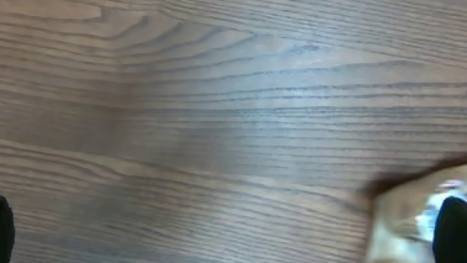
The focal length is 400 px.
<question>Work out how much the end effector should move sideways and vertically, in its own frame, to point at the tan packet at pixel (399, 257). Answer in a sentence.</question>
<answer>To line the gripper up with the tan packet at pixel (399, 257) in its own frame, it should move 15.4cm right and 21.4cm down.</answer>
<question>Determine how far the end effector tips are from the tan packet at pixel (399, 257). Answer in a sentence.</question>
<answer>Measured at the fingertips, my distance to the tan packet at pixel (399, 257) is 31.2cm.</answer>
